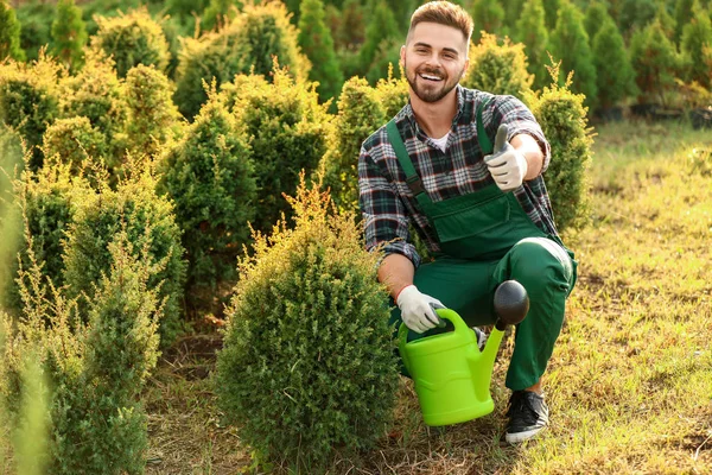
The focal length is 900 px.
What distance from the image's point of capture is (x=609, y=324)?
15.5 ft

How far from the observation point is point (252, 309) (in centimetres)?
340

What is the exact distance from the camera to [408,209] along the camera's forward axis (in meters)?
4.06

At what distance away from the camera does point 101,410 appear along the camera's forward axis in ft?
10.3

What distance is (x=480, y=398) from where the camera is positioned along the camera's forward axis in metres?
3.50

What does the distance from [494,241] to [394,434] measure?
0.92m

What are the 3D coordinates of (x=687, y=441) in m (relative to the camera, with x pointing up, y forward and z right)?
(-0.76, 3.38, 1.24)

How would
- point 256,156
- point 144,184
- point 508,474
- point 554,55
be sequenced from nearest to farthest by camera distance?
point 508,474
point 144,184
point 256,156
point 554,55

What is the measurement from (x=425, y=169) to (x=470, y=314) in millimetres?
664

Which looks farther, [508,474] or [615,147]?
[615,147]

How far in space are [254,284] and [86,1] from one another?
1106 cm

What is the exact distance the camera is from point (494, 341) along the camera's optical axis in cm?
342

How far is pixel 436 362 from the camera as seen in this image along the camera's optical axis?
135 inches

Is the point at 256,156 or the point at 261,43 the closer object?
the point at 256,156

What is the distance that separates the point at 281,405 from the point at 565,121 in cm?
234

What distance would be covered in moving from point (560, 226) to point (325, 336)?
80.8 inches

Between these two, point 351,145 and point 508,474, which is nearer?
point 508,474

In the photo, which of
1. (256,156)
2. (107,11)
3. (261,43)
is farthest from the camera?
(107,11)

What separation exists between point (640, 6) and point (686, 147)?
4771 mm

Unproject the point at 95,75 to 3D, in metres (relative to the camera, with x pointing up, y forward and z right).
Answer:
(1.03, 5.76, -1.66)

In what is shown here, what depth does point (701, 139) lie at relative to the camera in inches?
313

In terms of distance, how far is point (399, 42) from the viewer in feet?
32.2

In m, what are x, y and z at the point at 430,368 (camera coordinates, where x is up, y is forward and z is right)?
(-0.50, 3.44, 0.28)
